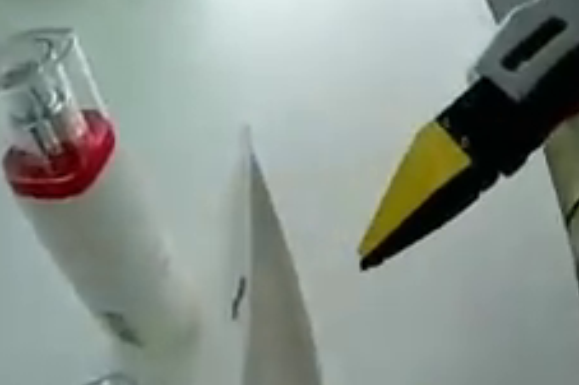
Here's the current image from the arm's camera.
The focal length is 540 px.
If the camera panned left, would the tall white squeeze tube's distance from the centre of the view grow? No
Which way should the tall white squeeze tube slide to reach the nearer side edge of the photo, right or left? Left
